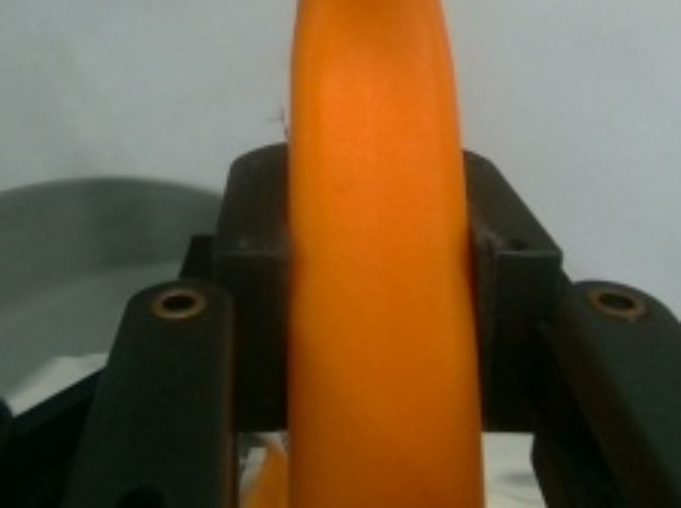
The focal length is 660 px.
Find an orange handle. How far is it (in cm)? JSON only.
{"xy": [385, 421], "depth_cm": 7.2}
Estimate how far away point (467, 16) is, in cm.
33.4
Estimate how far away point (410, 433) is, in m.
0.071
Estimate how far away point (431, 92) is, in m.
0.087
